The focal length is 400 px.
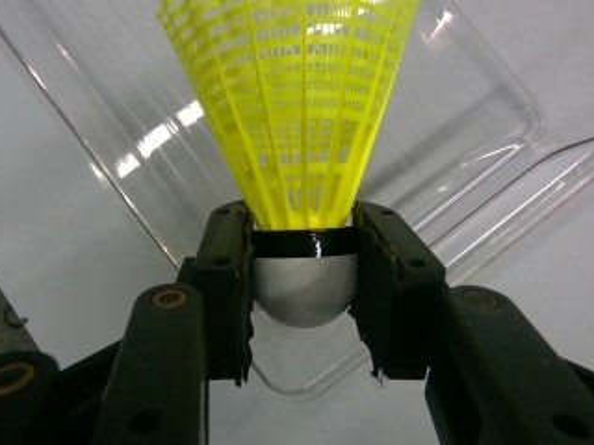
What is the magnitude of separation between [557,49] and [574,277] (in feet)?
0.335

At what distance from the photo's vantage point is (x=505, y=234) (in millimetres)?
184

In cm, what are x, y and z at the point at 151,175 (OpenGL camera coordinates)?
(-6.4, 2.1, -17.3)

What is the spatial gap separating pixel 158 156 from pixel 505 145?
153mm

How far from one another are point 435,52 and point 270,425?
17.9 cm

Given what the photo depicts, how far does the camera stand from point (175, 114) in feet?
0.572

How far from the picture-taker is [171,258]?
172 millimetres

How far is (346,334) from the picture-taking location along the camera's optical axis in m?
0.175

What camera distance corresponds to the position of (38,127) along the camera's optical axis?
17.0cm

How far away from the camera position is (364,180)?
17.9 centimetres

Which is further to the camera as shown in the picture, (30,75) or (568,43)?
(568,43)

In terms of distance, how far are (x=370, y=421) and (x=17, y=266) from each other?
0.168 meters

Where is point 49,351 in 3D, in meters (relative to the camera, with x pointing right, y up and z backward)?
(-0.109, -0.057, -0.167)

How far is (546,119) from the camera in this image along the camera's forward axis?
18.8cm

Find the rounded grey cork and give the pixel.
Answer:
(303, 293)

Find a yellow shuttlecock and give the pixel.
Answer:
(297,112)

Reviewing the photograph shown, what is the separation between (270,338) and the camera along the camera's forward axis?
17.2 cm

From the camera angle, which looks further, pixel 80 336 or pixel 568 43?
pixel 568 43
